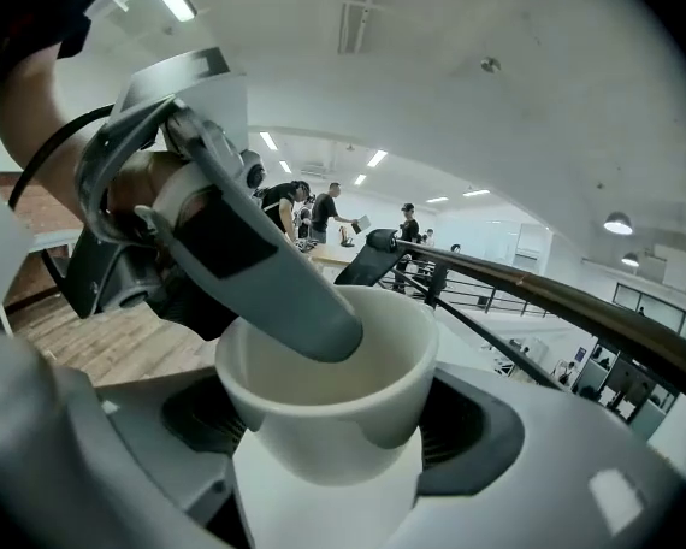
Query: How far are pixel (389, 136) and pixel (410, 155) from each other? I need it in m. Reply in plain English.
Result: The 3D distance between pixel (389, 136) and pixel (410, 155) comes to 0.38 metres.
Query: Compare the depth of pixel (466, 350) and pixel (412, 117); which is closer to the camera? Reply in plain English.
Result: Between pixel (466, 350) and pixel (412, 117), the one more in the foreground is pixel (466, 350).
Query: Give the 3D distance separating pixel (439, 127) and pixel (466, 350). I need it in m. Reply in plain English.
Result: The straight-line distance between pixel (439, 127) and pixel (466, 350) is 2.74 metres.
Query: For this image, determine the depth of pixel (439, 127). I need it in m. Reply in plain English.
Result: The estimated depth of pixel (439, 127) from the camera is 1.85 metres.
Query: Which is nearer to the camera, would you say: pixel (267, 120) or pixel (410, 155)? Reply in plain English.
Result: Of pixel (267, 120) and pixel (410, 155), the lower depth value goes to pixel (267, 120).
